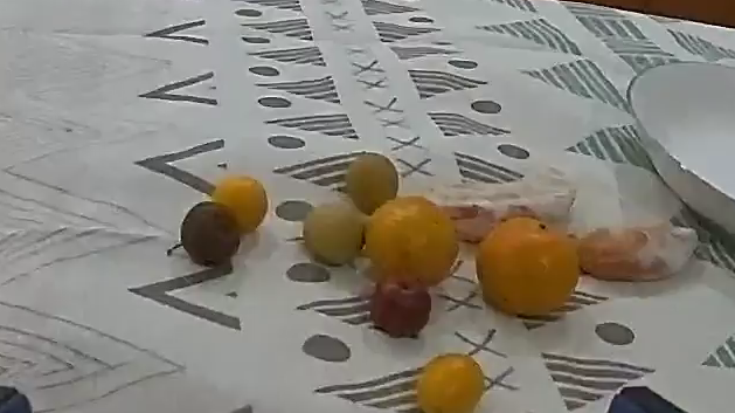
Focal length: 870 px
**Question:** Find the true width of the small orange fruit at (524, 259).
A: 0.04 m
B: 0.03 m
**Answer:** A

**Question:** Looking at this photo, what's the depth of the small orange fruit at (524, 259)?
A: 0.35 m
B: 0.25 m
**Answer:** A

